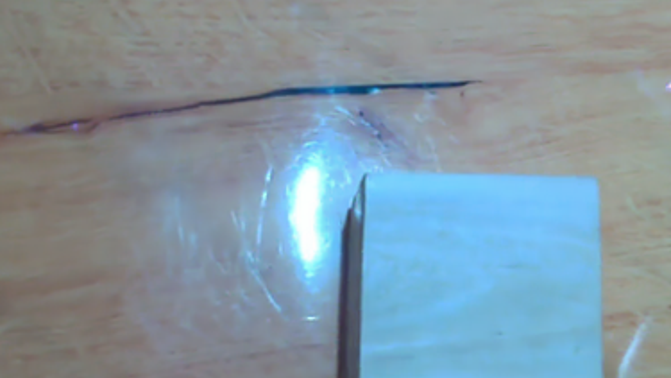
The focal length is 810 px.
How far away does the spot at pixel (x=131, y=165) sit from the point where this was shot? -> approx. 26.2 centimeters
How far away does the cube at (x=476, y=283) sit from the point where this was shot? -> approx. 18.9 centimeters
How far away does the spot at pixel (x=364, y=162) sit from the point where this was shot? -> approx. 26.7 centimeters
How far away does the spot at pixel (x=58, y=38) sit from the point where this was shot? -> approx. 26.9 centimeters
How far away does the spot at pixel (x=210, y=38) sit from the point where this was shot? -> approx. 27.2 centimeters
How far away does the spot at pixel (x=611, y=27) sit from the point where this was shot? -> approx. 28.0 centimeters
